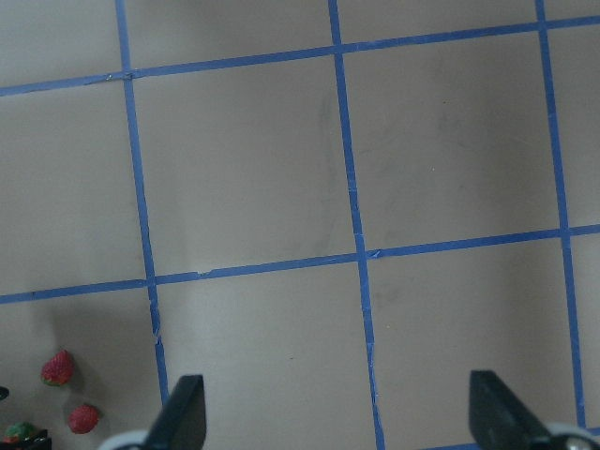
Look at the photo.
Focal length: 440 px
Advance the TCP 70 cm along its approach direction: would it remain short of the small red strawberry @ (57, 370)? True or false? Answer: false
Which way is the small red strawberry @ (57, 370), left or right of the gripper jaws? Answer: left
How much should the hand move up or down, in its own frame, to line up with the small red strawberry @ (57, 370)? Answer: 13.3 cm down
